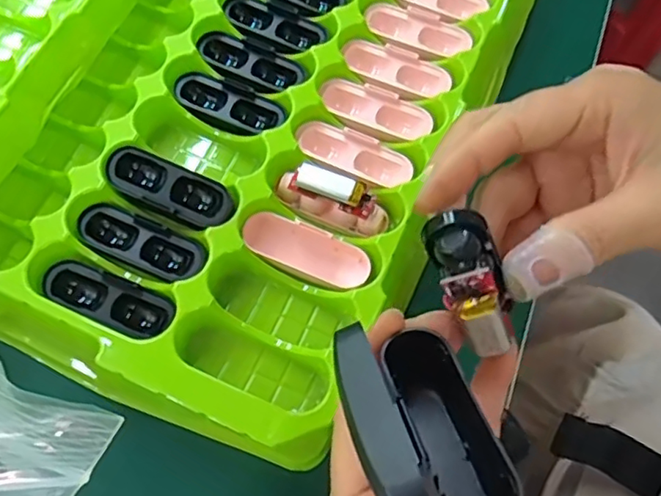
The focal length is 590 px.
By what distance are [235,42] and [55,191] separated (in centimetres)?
13.2

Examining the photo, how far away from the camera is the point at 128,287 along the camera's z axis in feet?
0.910

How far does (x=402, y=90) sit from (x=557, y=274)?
165 mm

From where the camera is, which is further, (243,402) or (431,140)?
(431,140)

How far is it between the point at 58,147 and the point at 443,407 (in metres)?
0.245

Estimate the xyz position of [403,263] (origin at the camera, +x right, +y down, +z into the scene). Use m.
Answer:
(0.034, 0.007, 0.278)

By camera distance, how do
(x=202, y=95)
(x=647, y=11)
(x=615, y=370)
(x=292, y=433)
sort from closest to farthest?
1. (x=292, y=433)
2. (x=202, y=95)
3. (x=615, y=370)
4. (x=647, y=11)

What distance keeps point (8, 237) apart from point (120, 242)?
0.057 meters

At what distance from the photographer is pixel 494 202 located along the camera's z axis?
0.233m

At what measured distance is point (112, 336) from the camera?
0.254 meters

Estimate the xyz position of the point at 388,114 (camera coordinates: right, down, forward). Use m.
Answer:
(0.032, -0.074, 0.330)

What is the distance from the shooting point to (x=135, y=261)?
0.280 meters

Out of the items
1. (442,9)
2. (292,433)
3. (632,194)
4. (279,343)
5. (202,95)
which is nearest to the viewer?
(632,194)

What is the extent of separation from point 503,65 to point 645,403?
0.758 ft

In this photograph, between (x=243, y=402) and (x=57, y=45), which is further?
(x=57, y=45)

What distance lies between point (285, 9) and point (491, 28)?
120mm

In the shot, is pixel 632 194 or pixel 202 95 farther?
pixel 202 95

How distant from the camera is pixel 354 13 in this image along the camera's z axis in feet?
1.120

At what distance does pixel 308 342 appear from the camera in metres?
0.287

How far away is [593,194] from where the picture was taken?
0.226m

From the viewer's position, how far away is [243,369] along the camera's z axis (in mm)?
278

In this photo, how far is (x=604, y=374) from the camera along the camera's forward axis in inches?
16.30

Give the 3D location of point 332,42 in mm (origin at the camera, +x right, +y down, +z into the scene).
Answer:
(1, -114, 328)
